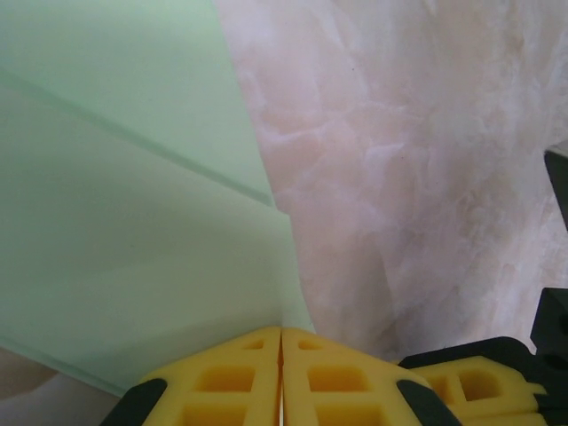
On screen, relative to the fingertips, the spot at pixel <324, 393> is lower.
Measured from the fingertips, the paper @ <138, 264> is 4 centimetres away.
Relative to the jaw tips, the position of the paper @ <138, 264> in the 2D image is higher.
